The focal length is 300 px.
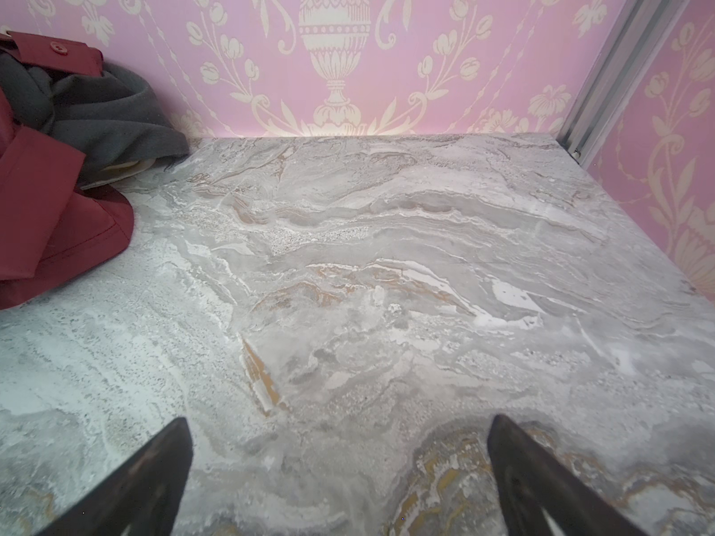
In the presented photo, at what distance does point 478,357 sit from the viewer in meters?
0.201

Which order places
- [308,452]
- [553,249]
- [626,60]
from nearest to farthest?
[308,452]
[553,249]
[626,60]

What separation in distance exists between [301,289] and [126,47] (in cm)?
36.6

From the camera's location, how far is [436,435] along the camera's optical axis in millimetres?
171

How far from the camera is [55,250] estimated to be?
0.201m

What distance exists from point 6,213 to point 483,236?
1.123ft

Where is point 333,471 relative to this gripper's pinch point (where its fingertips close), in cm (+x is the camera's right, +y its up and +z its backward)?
(-0.5, -5.0, -6.2)

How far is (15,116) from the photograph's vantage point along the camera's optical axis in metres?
0.226

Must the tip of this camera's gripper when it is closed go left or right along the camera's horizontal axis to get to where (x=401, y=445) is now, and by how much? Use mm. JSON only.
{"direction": "right", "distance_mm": 31}

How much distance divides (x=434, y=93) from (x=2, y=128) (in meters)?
0.418

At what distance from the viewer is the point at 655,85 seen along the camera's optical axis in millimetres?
342

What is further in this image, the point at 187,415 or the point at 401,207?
the point at 401,207

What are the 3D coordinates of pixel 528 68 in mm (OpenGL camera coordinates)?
(207, 228, -377)

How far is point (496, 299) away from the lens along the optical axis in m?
0.231

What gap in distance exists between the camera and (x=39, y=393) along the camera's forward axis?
17.3 cm

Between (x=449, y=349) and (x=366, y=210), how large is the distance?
14.5 centimetres

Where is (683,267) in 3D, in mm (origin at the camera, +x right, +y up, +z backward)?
(317, 1, -318)

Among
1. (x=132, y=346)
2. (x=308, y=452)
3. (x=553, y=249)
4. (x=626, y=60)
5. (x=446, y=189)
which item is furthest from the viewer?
(x=626, y=60)

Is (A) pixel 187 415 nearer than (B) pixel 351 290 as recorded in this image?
Yes

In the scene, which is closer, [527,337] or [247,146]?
[527,337]

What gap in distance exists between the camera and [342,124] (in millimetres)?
411

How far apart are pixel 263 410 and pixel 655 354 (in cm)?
24.9

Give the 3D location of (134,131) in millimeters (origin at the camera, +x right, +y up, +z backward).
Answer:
(-223, 128, -283)

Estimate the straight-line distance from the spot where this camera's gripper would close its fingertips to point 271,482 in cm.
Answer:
8.6

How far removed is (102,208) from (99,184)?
7.4 centimetres

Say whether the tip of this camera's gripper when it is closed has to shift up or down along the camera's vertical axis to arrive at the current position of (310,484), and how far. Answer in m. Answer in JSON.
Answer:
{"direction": "down", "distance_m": 0.054}

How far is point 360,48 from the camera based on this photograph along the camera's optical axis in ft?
1.146
